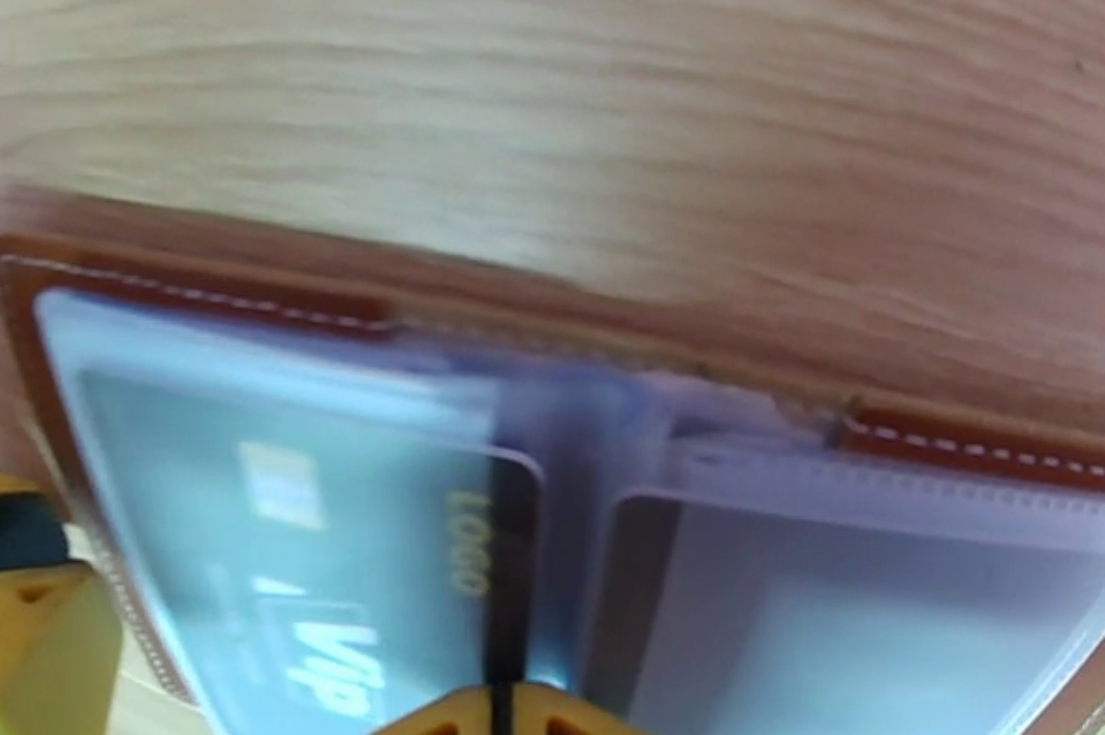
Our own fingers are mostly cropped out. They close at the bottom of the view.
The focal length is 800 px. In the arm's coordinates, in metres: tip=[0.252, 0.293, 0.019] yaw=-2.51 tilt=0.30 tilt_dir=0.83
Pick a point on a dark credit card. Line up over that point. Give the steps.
Dark credit card: pixel (280, 525)
Spot straight below the gripper: (537, 641)
Offset right in the picture ≈ -0.030 m
Offset up in the picture ≈ 0.022 m
Picture right, in the arm's axes = (cos(yaw), sin(yaw)) = (cos(-2.51), sin(-2.51)) = (-0.807, -0.590)
Picture up, in the arm's axes = (-sin(yaw), cos(yaw)) = (0.590, -0.807)
Move = offset right · picture right + offset up · picture up = -0.030 · (-0.807, -0.590) + 0.022 · (0.590, -0.807) = (0.037, 0.000) m
Target = tip + move = (0.252, 0.293) + (0.037, 0.000) = (0.289, 0.293) m
Distance to move = √(0.037² + 0.000²) = 0.037 m
Already lined up (within 0.02 m)? 0.037 ≥ 0.02, so no
